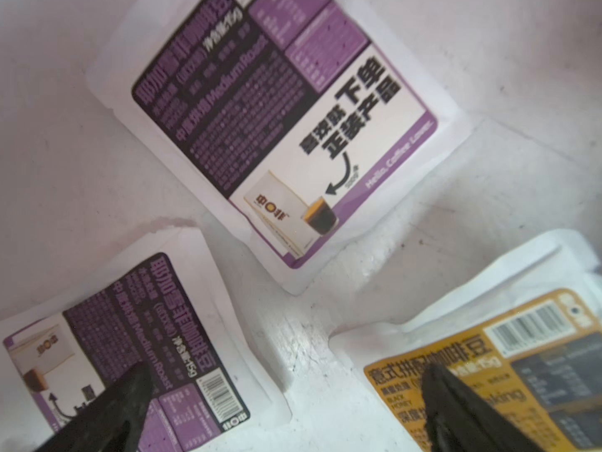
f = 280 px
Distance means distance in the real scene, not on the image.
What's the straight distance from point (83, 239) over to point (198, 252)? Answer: 5.7 cm
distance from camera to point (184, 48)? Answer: 10.1 cm
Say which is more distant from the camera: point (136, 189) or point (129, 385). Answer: Point (136, 189)
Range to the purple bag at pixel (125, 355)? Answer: 12.0 cm
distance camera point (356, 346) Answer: 13.1 cm
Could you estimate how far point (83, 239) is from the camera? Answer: 12.2 cm
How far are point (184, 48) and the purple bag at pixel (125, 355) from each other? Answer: 12.3 cm
